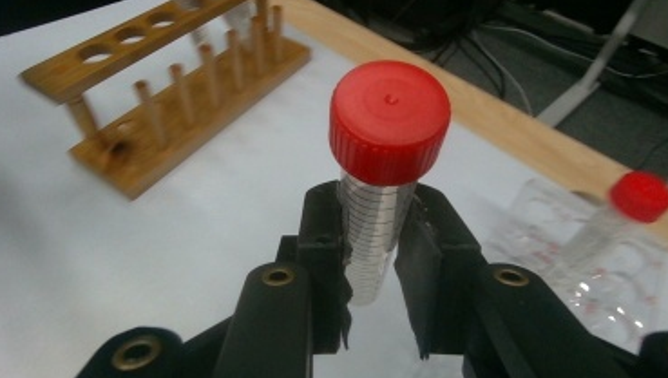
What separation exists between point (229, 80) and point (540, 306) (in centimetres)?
35.3

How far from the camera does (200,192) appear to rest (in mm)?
304

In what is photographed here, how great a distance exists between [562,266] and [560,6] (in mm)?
2076

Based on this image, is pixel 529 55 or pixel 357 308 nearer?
pixel 357 308

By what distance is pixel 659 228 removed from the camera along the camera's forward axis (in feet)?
1.105

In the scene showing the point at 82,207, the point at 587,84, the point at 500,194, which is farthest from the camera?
the point at 587,84

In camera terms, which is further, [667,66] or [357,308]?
[667,66]

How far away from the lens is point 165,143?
30.7 cm

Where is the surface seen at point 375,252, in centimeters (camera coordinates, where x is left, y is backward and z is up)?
(-0.9, -8.9, -1.4)

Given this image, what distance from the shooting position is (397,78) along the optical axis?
0.056 metres

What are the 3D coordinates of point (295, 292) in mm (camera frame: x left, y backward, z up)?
(6, -66, -17)

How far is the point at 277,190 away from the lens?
310 mm

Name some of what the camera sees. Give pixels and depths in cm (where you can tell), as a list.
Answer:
- tube (381, 196): 6.8 cm
- clear rack (603, 270)
- wooden rack (174, 87)

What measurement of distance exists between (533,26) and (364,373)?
200.7 cm

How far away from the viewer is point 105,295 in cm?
24.6

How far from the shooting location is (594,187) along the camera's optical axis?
0.364m

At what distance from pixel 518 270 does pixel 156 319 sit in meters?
0.229

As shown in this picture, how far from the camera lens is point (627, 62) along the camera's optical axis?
1617 mm
